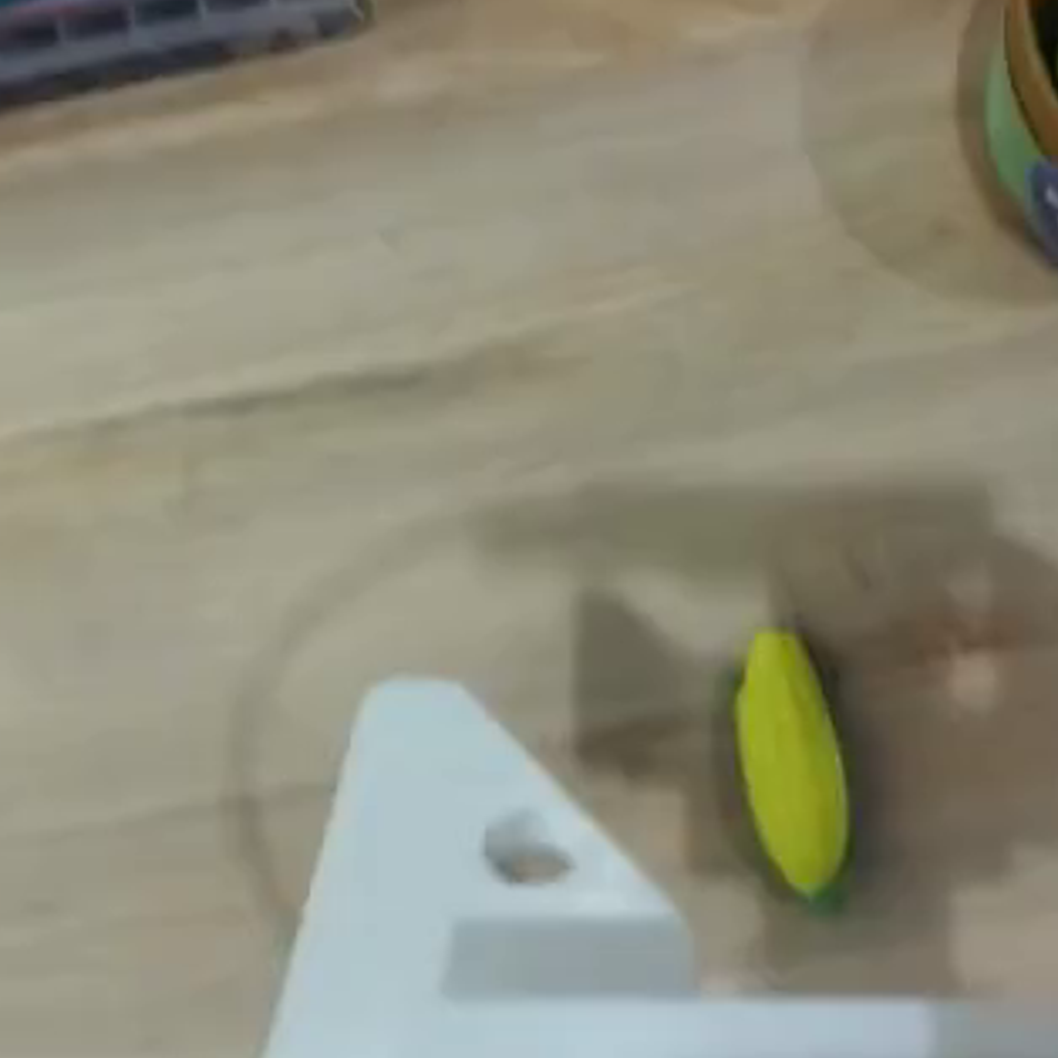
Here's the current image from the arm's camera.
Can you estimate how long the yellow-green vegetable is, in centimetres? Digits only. 8.8
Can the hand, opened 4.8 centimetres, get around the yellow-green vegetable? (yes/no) yes
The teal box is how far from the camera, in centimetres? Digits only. 42.8
